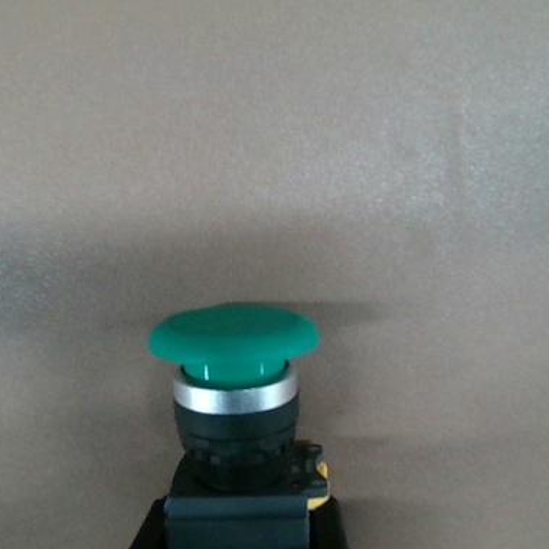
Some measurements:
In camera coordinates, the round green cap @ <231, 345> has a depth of 12.4 cm.
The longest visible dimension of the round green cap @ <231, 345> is 3.8 cm.
